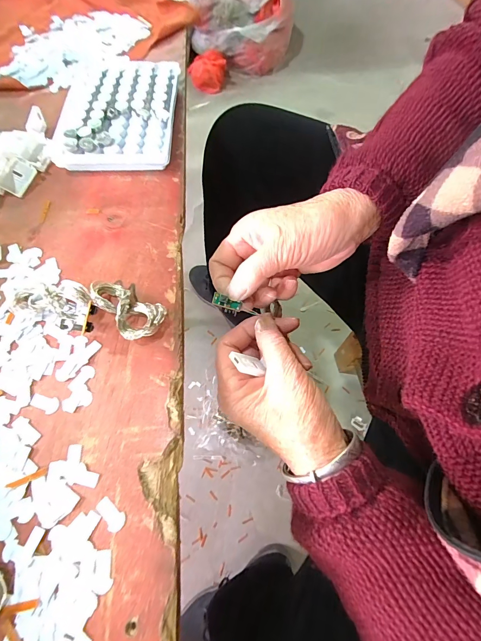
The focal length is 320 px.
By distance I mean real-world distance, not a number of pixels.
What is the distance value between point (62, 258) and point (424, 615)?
1.008 ft

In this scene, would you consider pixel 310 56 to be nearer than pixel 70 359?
No

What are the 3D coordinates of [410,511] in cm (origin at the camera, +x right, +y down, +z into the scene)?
(9.3, 10.5, 17.6)

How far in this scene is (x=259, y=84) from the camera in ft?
3.872

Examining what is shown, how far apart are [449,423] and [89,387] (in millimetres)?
208

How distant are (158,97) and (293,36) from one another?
1.383 m

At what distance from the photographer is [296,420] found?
0.198 meters

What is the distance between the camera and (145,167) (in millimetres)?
266

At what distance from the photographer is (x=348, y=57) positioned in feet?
4.069

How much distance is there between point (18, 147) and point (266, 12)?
1.229m

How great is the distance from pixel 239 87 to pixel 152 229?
1.201 meters

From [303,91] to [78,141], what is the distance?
122.0 centimetres

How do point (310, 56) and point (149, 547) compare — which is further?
point (310, 56)

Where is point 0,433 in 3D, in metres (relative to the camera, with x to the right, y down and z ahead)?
(-0.140, 0.066, 0.186)

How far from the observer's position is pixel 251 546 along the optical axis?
2.040 ft

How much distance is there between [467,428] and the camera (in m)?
0.165

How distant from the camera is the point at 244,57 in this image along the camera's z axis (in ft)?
3.786

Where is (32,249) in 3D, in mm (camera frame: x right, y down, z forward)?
(-154, -53, 238)

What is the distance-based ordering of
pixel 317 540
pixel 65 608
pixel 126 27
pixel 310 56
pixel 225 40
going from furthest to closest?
pixel 310 56 > pixel 225 40 > pixel 126 27 > pixel 317 540 > pixel 65 608

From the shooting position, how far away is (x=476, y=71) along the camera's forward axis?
8.91 inches

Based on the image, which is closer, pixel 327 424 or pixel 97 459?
pixel 97 459

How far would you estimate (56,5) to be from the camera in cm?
39.0

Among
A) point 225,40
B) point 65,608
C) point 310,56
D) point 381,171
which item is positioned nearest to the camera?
point 65,608
